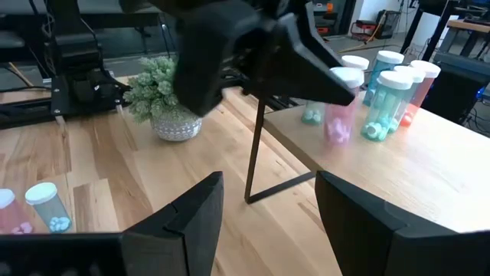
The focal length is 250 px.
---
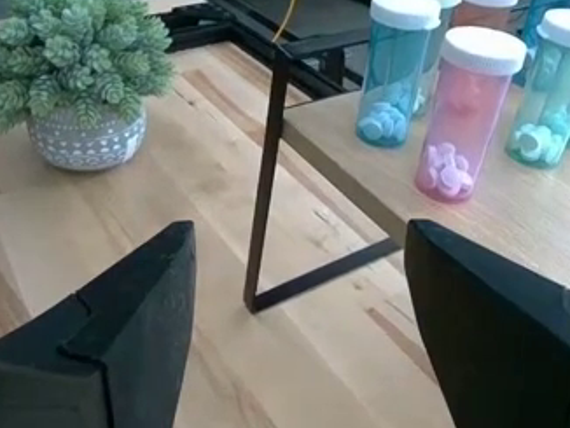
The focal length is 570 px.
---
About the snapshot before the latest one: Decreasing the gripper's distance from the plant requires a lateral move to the left.
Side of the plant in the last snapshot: left.
